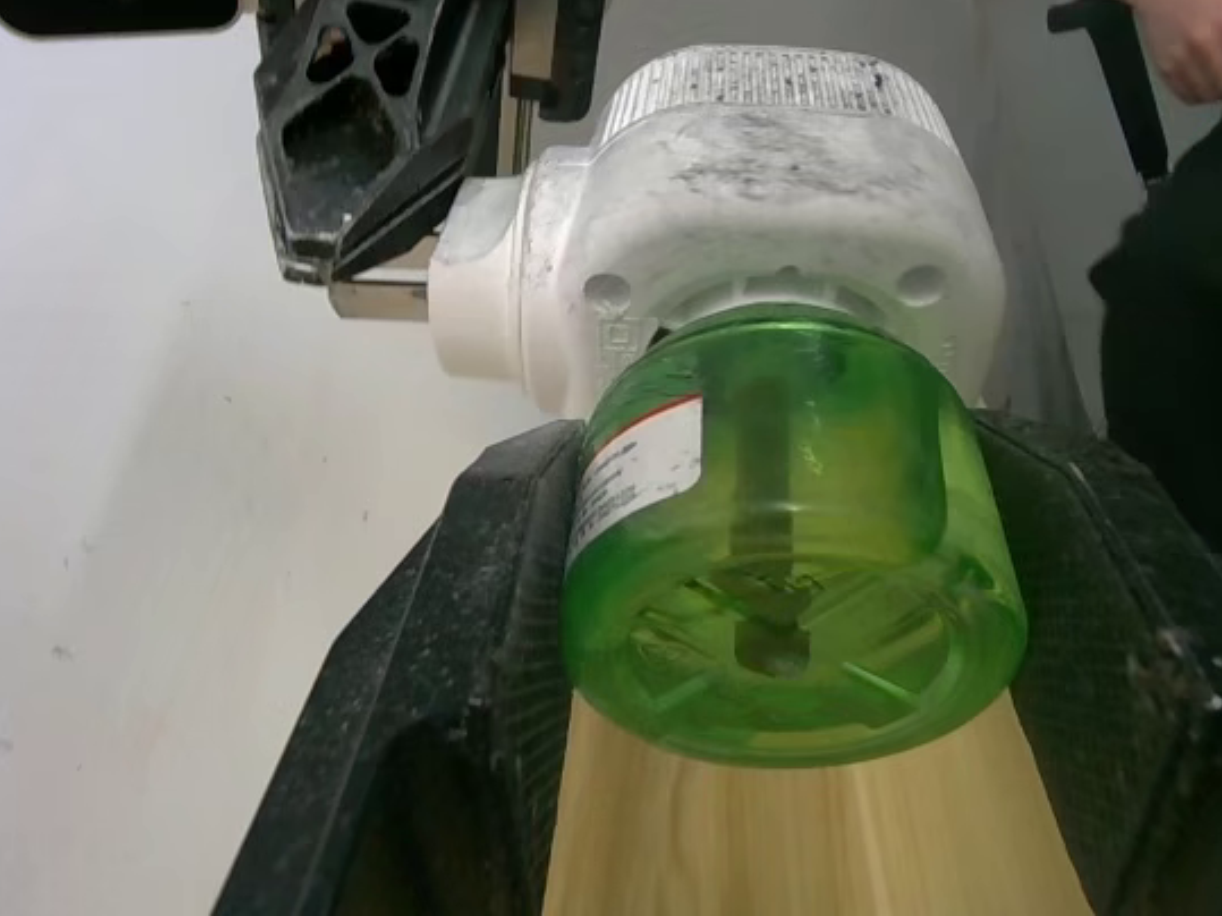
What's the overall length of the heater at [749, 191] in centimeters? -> ~8.3 centimeters
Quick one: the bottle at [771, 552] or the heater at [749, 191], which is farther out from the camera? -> The heater
